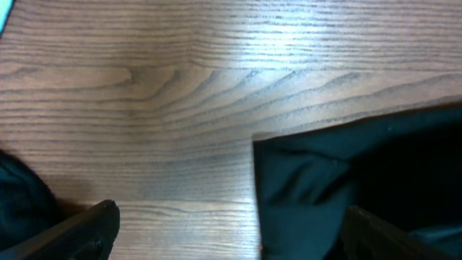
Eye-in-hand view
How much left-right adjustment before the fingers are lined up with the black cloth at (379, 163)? 14.0 centimetres to the right
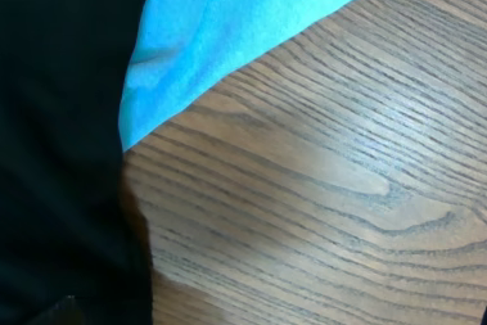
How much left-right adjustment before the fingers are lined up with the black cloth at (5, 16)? 11.9 centimetres to the left
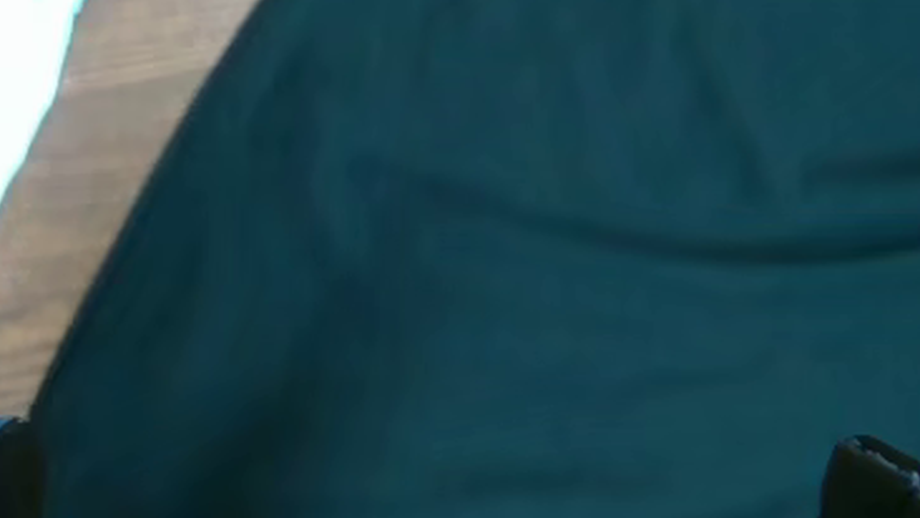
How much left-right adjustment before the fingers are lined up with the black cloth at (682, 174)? 11.3 centimetres to the right
